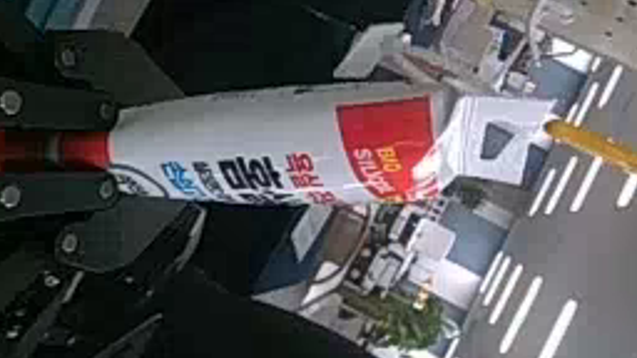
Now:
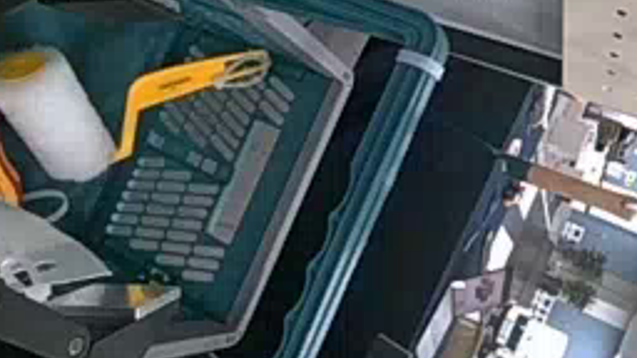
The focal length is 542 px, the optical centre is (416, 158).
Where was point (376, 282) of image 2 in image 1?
hidden
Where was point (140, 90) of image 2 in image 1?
out of view
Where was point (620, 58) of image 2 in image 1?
out of view
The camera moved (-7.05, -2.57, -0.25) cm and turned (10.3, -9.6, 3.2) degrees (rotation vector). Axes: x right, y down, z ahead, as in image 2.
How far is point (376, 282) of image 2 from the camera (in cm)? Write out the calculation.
Match in image 1: hidden, so can't triangulate
Depth by eye ≈ 151.7 cm
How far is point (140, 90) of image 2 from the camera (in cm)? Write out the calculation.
Match in image 1: out of view, so can't triangulate
Depth by eye ≈ 34.5 cm
